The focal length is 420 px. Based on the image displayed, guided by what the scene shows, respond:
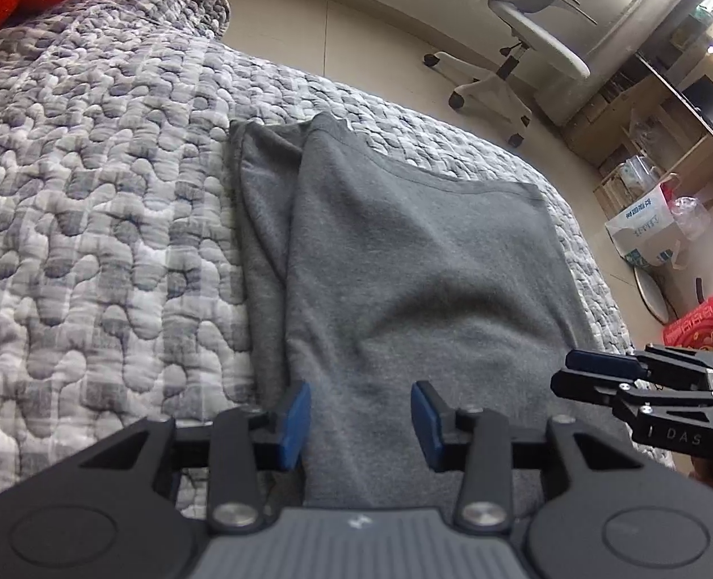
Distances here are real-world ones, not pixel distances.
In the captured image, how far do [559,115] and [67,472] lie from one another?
8.303 ft

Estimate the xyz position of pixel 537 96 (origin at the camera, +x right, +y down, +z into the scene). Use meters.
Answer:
(1.049, -1.127, 2.127)

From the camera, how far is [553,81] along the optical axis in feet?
6.60

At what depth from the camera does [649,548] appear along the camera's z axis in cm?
4.1

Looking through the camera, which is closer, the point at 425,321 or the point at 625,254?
the point at 425,321

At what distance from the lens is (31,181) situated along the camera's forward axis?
184 millimetres

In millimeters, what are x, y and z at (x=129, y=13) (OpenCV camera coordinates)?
(-241, -294, 332)

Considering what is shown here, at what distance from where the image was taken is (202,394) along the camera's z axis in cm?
17.8

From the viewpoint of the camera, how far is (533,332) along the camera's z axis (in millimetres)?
293

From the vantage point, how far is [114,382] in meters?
0.16

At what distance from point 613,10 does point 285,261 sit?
2.50m

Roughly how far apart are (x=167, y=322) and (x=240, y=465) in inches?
5.31

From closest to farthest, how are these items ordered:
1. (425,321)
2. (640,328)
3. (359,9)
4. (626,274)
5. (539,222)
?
(425,321), (539,222), (640,328), (626,274), (359,9)

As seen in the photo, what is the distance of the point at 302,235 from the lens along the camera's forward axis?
0.23 metres

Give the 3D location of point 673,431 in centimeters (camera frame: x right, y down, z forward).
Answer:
(16.3, 7.3, 16.4)

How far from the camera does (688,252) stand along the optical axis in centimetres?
146.9

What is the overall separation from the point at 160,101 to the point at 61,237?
13.1cm

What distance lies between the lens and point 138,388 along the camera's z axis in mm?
163

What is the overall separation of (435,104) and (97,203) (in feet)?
5.02

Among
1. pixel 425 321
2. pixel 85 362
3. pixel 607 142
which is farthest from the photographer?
pixel 607 142

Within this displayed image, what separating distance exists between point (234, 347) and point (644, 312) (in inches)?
70.97

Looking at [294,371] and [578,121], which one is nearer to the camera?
[294,371]

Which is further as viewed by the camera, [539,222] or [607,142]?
[607,142]
